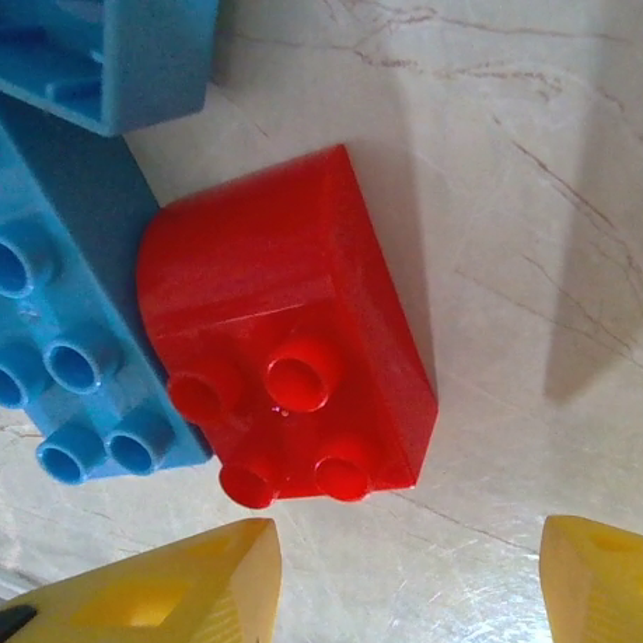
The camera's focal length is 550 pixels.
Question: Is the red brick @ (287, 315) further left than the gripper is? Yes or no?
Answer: yes

